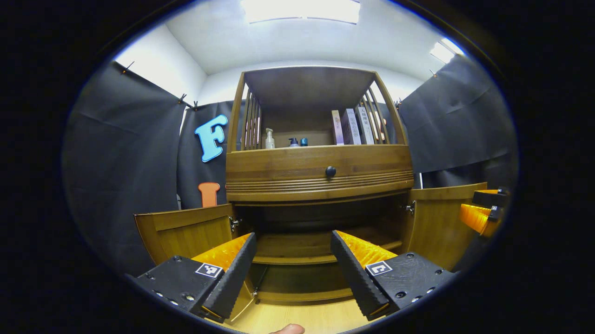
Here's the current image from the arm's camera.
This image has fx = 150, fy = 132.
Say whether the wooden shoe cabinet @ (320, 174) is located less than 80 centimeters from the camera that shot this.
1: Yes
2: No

1: Yes

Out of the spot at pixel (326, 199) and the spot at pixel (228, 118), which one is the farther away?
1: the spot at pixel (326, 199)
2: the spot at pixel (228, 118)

2: the spot at pixel (228, 118)

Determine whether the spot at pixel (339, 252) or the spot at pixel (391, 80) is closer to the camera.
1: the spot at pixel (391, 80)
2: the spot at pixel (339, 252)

2: the spot at pixel (339, 252)

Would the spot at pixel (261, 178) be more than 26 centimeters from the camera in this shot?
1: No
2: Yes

2: Yes

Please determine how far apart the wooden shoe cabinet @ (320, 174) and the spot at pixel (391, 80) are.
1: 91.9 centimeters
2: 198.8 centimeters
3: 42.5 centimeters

2: 198.8 centimeters

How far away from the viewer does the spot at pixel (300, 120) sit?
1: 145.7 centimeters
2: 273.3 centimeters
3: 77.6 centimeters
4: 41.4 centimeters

3: 77.6 centimeters

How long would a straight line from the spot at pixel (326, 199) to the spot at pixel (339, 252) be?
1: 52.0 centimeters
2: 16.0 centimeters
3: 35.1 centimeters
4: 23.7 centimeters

4: 23.7 centimeters

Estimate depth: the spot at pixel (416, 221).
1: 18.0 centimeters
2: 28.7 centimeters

2: 28.7 centimeters

